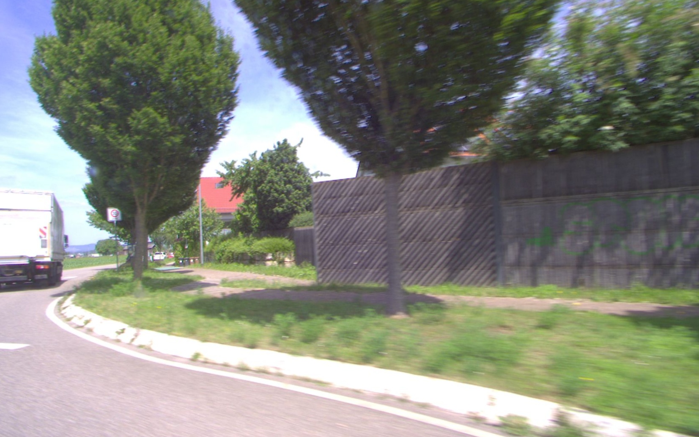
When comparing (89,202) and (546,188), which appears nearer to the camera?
(546,188)

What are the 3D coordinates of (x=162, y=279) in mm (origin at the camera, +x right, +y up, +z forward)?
(-7150, -2252, 15814)

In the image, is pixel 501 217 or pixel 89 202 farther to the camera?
pixel 89 202

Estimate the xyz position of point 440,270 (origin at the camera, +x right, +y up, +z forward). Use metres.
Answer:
(2.28, -1.24, 10.34)

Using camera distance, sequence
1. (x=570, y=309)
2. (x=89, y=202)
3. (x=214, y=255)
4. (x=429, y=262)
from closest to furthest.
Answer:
(x=570, y=309) < (x=429, y=262) < (x=89, y=202) < (x=214, y=255)

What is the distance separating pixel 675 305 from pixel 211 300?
8.90m

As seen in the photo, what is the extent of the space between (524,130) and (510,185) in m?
1.20

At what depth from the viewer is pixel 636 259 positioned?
858 centimetres

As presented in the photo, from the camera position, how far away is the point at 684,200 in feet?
27.1

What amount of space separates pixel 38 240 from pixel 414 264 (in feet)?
45.5

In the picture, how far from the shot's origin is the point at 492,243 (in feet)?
32.3

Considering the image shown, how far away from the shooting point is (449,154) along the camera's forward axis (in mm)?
5832

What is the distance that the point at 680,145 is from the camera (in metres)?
8.30

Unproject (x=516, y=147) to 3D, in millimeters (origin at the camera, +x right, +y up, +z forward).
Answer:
(3813, 1547, 9554)

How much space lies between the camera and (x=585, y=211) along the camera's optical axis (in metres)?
8.98

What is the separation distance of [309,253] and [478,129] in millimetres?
14201

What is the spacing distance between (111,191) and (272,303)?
19.3ft

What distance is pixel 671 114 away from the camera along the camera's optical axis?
7.98 meters

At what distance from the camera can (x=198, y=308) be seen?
26.1ft

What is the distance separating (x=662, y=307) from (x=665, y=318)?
1447 millimetres

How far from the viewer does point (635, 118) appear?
27.4 feet

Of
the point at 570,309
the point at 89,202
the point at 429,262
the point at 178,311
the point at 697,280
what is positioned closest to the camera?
the point at 570,309

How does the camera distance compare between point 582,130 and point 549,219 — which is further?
point 549,219
